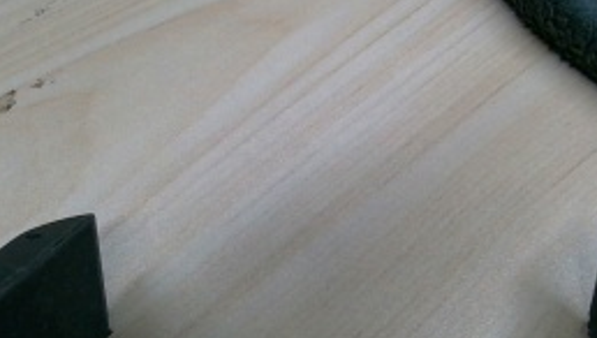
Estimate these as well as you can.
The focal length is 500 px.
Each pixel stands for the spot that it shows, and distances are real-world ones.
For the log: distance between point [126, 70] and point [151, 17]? It comes to 0.7 in.
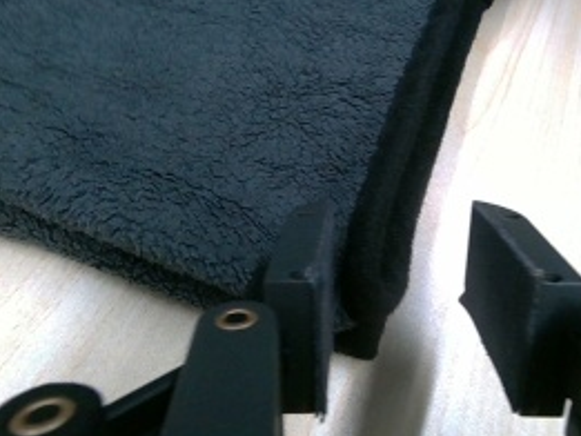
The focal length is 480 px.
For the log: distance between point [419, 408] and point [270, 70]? It comes to 4.4 in.
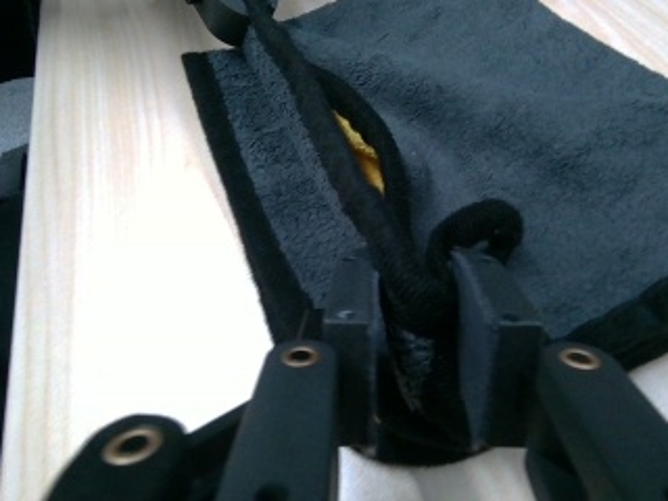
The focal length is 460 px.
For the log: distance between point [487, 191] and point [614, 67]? It comes to 3.1 in.
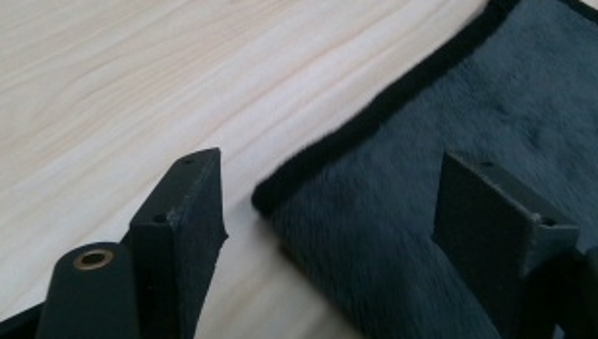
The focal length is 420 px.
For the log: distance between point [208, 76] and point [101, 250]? It comes to 4.5 in.
